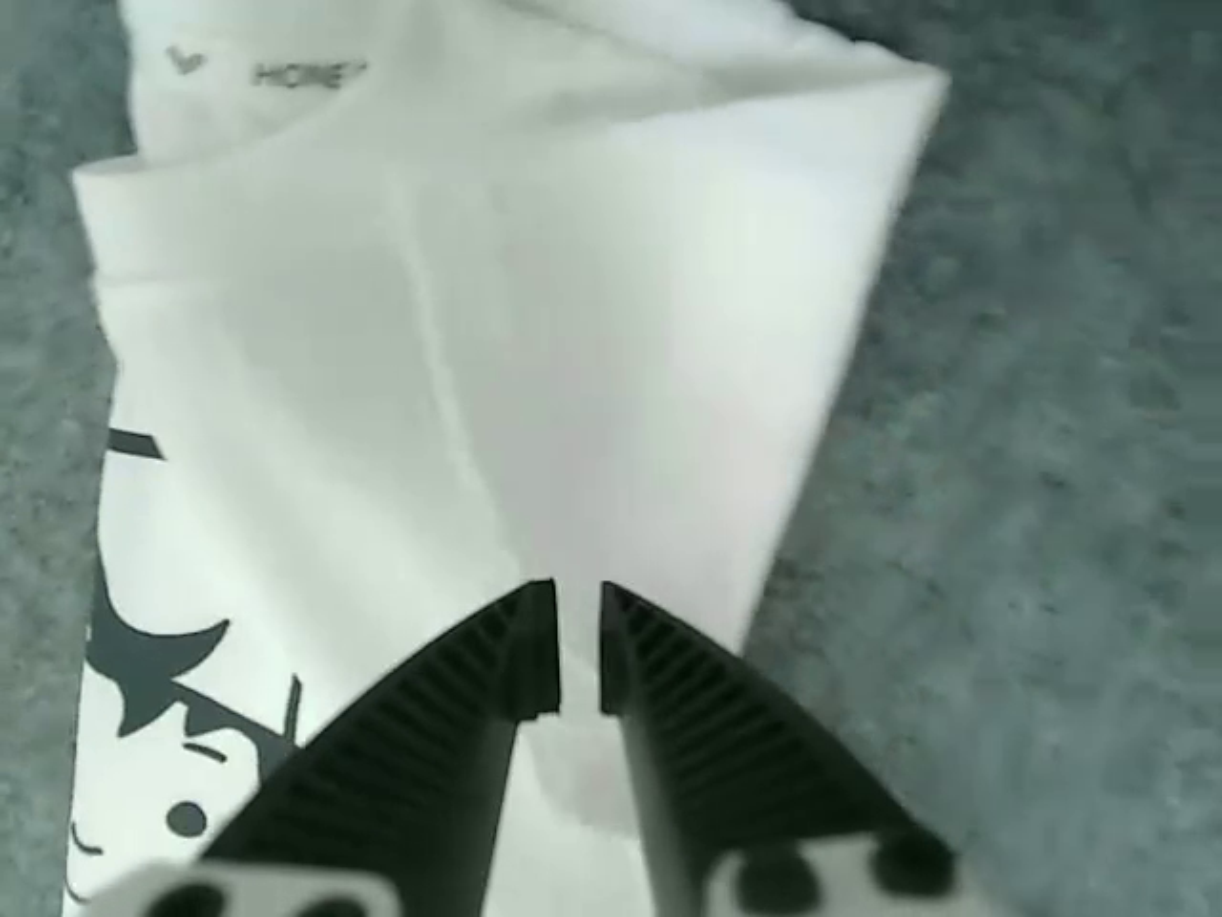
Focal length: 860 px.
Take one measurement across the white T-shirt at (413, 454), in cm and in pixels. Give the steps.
Actual span ≈ 14.6 cm
Endpoints: (111, 451), (808, 460)
Span in pixels = √((808 - 111)² + (460 - 451)²) = 697 px
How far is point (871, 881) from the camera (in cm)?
7.2
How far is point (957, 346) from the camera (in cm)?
16.0
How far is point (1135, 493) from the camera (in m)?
0.162
